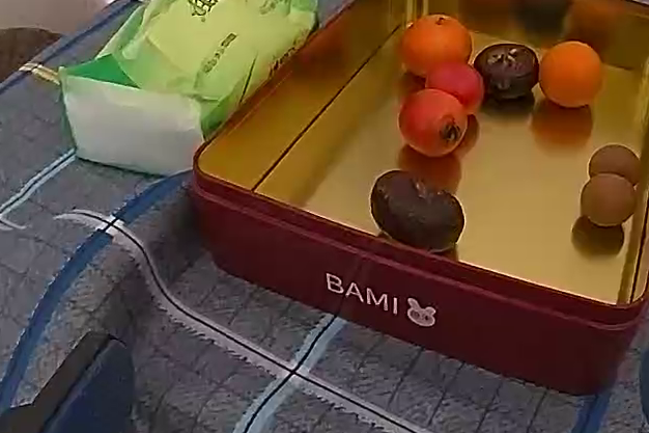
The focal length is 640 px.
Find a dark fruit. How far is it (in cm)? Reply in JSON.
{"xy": [418, 213], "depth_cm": 24.6}
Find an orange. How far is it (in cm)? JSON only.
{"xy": [573, 73], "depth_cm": 33.4}
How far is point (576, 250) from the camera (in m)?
0.273
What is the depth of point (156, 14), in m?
0.302
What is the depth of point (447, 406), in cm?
21.1
